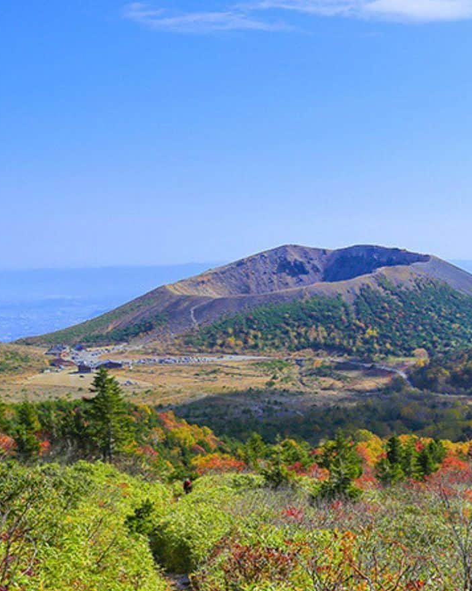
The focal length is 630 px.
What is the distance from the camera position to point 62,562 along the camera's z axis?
9278mm

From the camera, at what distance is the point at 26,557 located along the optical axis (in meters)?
8.57

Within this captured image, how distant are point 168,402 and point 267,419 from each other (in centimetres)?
1284

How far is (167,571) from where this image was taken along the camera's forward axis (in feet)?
52.1

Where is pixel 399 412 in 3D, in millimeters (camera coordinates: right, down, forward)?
(16773, 12054, 63923)

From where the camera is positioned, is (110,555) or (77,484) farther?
(77,484)

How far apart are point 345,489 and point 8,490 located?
12.8m

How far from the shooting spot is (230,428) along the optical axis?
55.6 metres

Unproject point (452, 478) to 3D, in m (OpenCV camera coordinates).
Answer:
(9.60, 8.12, 27.51)

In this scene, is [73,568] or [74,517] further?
[74,517]

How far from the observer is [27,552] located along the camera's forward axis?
8.88 metres

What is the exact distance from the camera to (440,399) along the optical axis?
72784mm

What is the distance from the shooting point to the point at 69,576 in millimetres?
9249

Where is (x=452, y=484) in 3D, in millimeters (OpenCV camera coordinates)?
(8167, 7141, 23416)

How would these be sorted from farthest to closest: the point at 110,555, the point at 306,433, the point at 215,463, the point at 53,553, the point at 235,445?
the point at 306,433
the point at 235,445
the point at 215,463
the point at 110,555
the point at 53,553

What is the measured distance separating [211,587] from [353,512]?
286 inches

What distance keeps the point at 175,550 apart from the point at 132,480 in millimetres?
8984

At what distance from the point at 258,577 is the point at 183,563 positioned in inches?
304

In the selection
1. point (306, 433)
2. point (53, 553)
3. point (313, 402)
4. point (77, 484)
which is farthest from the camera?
point (313, 402)

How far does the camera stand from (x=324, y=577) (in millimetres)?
7399

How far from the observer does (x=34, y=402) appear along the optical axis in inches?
1971

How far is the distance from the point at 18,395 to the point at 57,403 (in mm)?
20006

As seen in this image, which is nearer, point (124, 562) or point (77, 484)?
point (124, 562)
